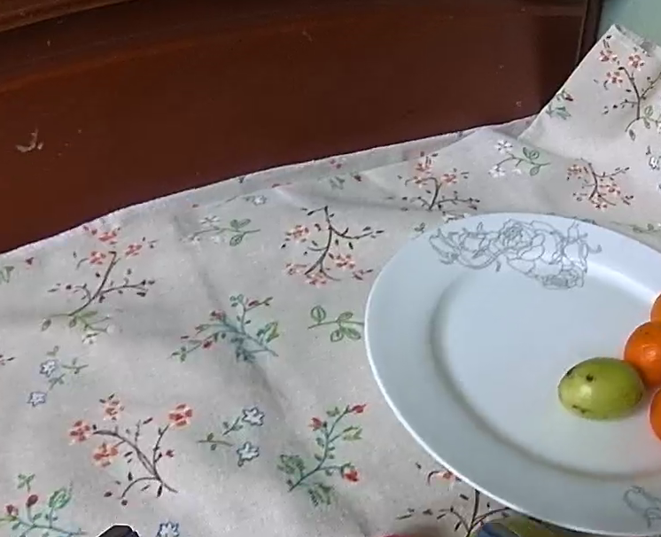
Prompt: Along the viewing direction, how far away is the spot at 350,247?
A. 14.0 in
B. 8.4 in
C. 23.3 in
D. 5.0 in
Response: A

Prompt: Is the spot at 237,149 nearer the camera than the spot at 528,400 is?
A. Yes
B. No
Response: B

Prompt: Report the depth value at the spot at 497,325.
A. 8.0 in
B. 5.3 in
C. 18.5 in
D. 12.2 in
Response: D

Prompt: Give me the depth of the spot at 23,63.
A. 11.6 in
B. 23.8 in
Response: A

